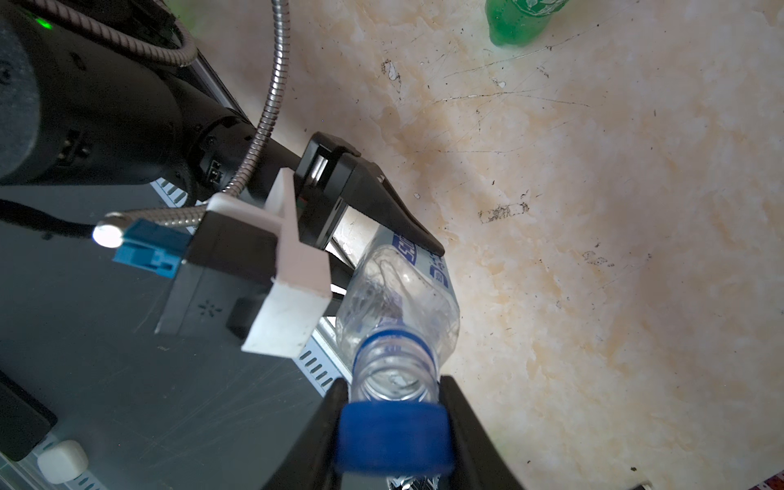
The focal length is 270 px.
| the green bottle located at (518,19) above/below tool axis (wrist cam) | 14.2 cm up. |
| the green bottle located at (518,19) offset from the gripper tips along pointing direction | 23.1 cm. |
| lateral correction for the green bottle located at (518,19) | 10.5 cm to the right. |
| sensor-to-blue cap located at (393,436) distance | 6.5 cm. |
